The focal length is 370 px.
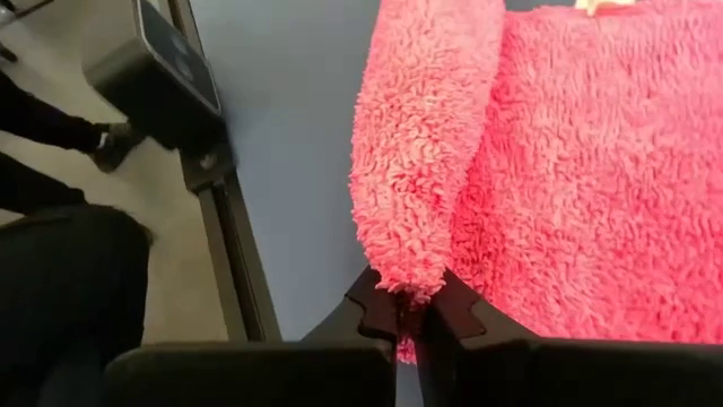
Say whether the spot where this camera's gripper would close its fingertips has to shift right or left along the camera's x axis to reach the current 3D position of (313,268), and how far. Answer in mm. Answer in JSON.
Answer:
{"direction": "left", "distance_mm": 29}

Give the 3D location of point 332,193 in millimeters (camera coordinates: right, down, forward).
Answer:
(-13, -4, 156)

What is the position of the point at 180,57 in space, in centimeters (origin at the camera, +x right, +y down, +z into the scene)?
(-7.7, -6.2, 15.4)

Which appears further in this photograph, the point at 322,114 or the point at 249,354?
the point at 322,114

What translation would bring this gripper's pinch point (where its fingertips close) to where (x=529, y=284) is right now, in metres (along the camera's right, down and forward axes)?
(0.043, 0.007, 0.007)

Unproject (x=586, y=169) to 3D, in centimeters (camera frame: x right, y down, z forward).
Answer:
(7.9, -1.2, 12.8)

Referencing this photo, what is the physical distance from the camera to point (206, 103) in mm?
151

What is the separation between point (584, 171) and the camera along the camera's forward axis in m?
0.127

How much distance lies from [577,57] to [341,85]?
0.105 m

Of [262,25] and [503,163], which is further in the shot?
[262,25]

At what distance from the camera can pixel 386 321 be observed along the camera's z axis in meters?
0.064

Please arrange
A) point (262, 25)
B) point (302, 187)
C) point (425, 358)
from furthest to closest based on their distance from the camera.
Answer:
point (262, 25) > point (302, 187) > point (425, 358)

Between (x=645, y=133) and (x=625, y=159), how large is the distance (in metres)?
0.014

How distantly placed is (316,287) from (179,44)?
12.3 centimetres

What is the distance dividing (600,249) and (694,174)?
0.134 ft

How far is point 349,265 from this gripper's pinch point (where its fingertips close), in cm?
3.4

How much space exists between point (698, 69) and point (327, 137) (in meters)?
0.147

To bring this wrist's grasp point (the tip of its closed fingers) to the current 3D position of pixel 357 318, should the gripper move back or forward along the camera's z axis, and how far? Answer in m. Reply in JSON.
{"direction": "back", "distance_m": 0.044}

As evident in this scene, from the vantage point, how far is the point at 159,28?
0.494 ft

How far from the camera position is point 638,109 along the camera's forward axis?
0.437 feet

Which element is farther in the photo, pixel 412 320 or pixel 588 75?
pixel 588 75

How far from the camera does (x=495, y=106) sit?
0.144 m

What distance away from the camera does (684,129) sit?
0.127 m

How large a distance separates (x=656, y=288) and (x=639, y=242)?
0.015 metres

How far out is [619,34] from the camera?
147 millimetres

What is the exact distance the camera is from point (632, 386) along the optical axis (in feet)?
0.111

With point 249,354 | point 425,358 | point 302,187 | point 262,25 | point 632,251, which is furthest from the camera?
point 262,25
